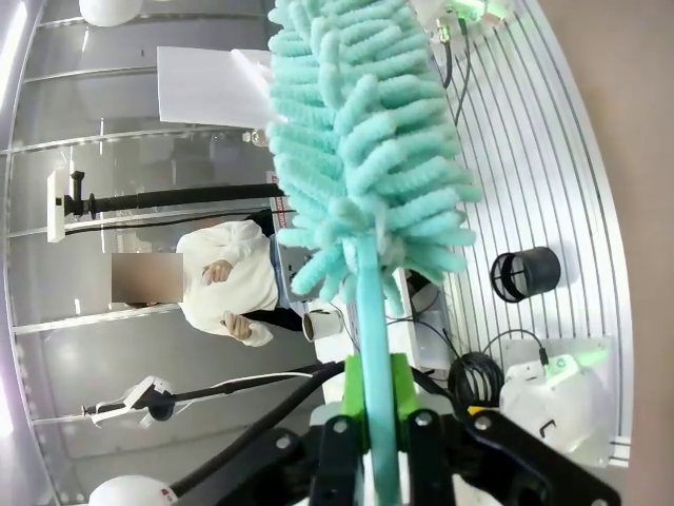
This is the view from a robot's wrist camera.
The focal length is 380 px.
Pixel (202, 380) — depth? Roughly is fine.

Approx. 199 centimeters.

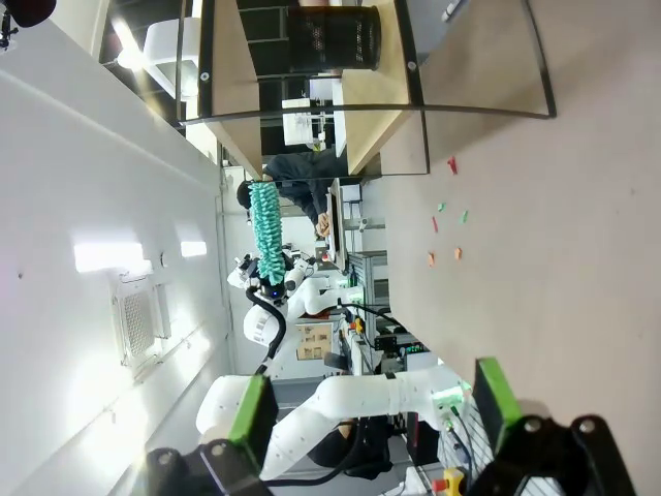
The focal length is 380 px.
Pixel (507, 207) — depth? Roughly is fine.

Approx. 43 centimeters.

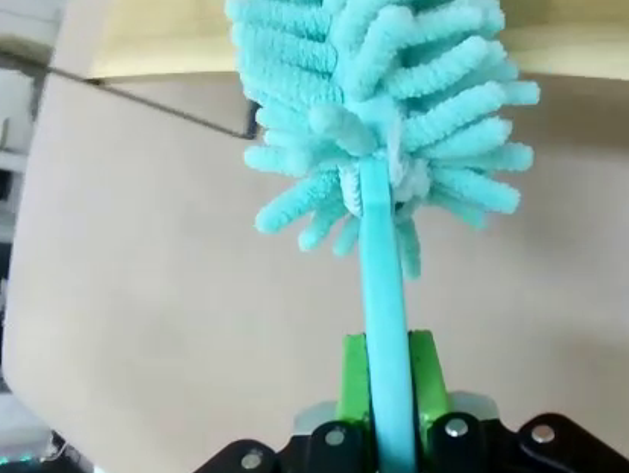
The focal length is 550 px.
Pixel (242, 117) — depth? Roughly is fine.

Approx. 44 centimeters.

